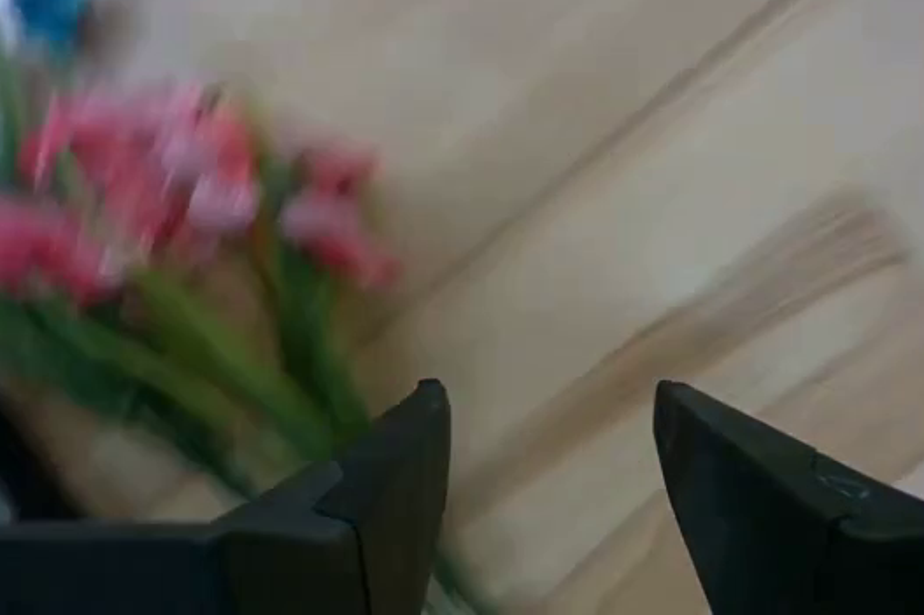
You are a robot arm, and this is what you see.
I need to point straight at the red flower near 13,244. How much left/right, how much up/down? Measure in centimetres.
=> left by 13.3, up by 2.1
